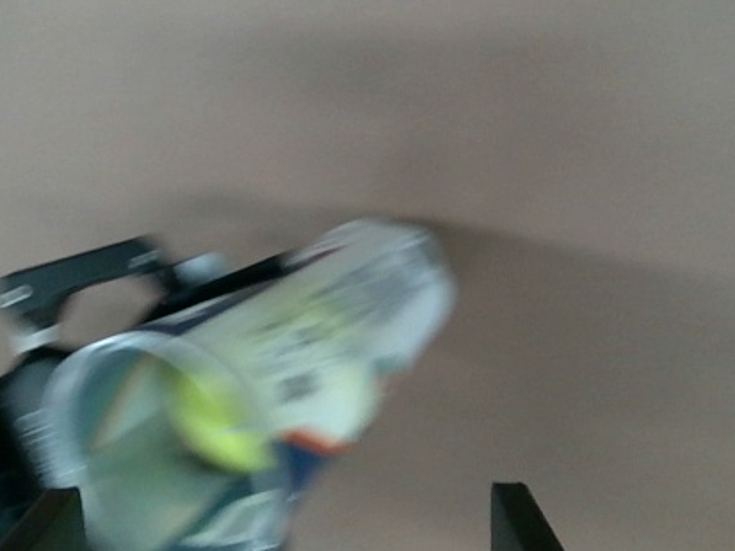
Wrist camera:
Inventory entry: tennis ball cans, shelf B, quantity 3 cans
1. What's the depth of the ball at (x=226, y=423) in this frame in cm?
21.5
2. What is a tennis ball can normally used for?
Storing tennis balls
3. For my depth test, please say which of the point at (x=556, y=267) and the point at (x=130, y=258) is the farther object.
point at (x=556, y=267)
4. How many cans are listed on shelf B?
3 cans
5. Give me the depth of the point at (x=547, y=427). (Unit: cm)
38.2
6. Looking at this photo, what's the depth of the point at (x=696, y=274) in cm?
33.1
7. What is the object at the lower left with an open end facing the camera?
It is a clear plastic tube with a printed label.
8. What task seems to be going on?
A tennis ball seems to be going into or coming out of a clear tube.
